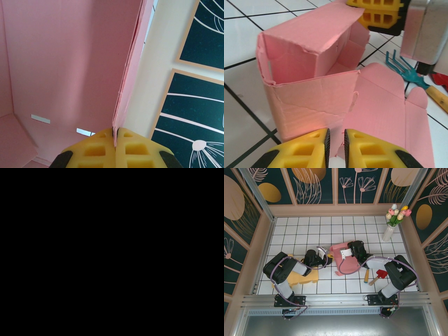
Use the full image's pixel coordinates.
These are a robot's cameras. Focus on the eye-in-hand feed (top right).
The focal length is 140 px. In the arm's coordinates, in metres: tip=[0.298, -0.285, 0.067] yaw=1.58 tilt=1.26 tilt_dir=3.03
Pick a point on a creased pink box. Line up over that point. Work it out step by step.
Creased pink box: pixel (311, 91)
Spot straight below the gripper: (337, 135)
Gap right in the image ≈ -0.026 m
Gap up in the image ≈ 0.001 m
Image right, in the arm's axes = (cos(yaw), sin(yaw)) = (cos(1.58), sin(1.58)) = (-0.009, 1.000)
Image up, in the arm's axes = (-sin(yaw), cos(yaw)) = (-1.000, -0.009)
Move = gap right * image right + gap up * image up = -0.026 * (-0.009, 1.000) + 0.001 * (-1.000, -0.009) = (-0.001, -0.026) m
Target = tip + move = (0.298, -0.285) + (-0.001, -0.026) = (0.297, -0.311) m
Length of the move = sqrt((-0.001)^2 + (-0.026)^2) = 0.026 m
Lined up already (within 0.02 m)? 0.026 >= 0.02, so no
